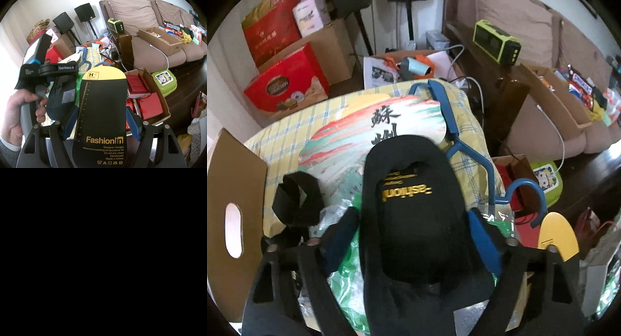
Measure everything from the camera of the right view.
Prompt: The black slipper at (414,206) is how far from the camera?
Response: 11.1 cm

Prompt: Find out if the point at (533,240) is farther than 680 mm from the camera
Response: No

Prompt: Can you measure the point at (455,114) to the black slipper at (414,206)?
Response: 14.2 cm

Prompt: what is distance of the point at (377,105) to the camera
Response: 18.9 cm

